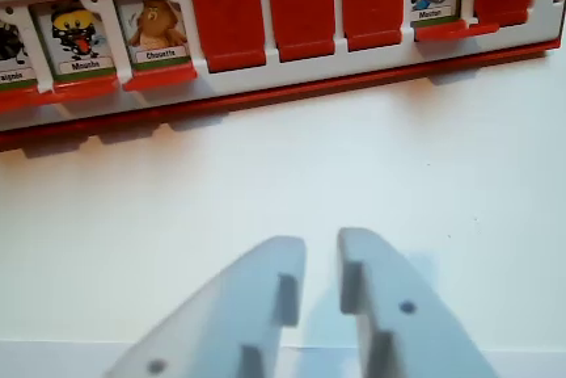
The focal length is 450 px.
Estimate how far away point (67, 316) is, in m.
0.183
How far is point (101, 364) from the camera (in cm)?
17.9
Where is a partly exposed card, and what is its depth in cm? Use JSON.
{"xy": [150, 17], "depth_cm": 18.7}
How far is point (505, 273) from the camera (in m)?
0.199
